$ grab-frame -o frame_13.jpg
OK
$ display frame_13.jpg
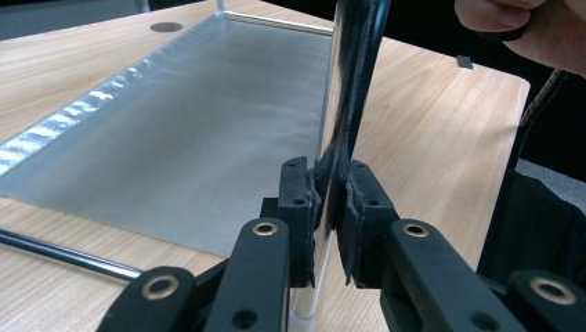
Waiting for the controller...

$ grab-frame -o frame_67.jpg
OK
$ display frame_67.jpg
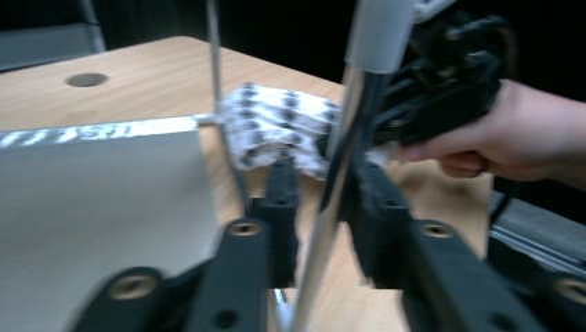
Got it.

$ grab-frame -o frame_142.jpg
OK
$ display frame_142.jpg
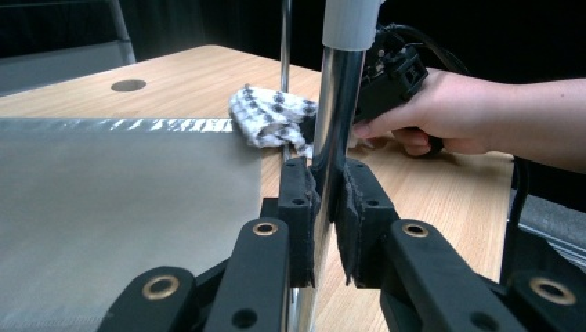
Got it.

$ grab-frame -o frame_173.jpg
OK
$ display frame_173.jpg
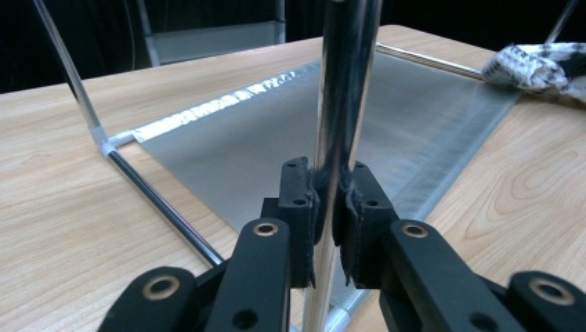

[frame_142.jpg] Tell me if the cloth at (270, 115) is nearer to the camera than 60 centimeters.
yes

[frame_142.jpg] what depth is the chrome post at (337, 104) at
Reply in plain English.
8.5 centimeters.

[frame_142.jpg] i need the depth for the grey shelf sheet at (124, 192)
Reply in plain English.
Depth: 26.7 centimeters.

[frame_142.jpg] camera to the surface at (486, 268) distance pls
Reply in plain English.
Roughly 22.2 centimeters from the viewpoint.

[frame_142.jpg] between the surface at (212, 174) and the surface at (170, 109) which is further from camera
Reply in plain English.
the surface at (170, 109)

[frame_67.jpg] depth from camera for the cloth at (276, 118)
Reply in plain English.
It's about 23.5 centimeters away.

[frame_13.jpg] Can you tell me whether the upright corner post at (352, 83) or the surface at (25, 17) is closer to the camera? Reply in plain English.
The upright corner post at (352, 83) is closer.

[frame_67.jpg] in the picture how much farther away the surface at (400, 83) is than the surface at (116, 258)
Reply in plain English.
About 3.5 centimeters.

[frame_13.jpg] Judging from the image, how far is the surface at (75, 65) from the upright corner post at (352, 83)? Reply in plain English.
About 42.2 centimeters.

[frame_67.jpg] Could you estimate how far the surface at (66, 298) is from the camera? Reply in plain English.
Depth: 18.1 centimeters.

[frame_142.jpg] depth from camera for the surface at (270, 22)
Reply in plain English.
Its depth is about 132.7 centimeters.

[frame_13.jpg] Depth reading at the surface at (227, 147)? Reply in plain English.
It's 27.5 centimeters away.

